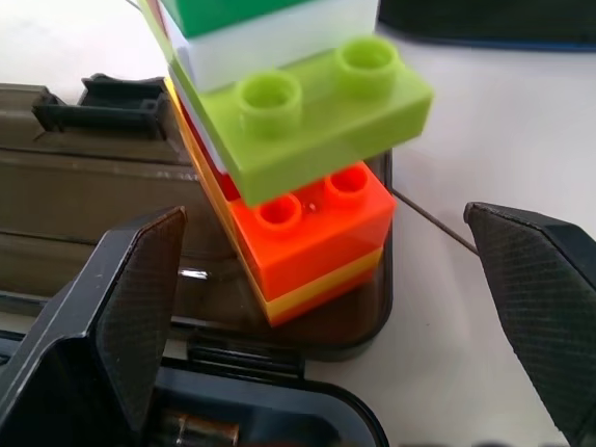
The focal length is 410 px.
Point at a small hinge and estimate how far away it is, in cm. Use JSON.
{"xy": [232, 353], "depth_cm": 9.6}
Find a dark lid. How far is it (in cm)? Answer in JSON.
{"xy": [45, 233], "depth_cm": 12.5}
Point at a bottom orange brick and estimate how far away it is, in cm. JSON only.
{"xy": [332, 285], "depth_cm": 10.3}
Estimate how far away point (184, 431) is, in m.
0.093
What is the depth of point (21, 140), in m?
0.153
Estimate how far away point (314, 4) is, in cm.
6.4
